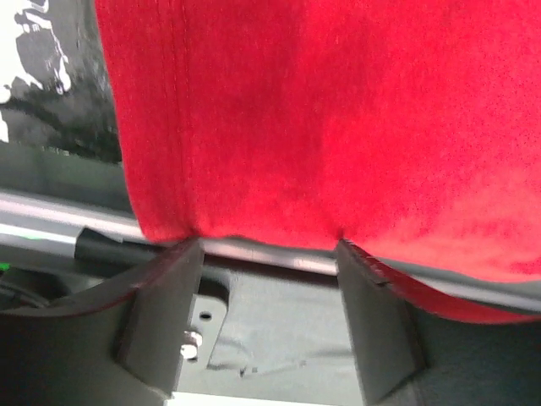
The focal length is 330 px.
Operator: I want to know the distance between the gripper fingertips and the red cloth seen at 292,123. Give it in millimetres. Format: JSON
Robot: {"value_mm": 60}
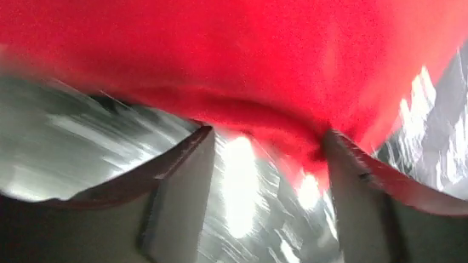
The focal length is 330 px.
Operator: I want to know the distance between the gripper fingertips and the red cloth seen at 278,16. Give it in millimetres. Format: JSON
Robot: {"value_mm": 55}
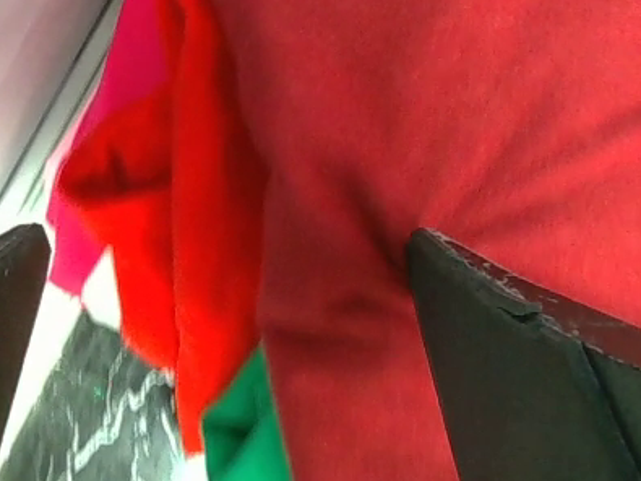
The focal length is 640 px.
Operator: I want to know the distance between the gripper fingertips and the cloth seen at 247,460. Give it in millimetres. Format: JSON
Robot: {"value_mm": 82}
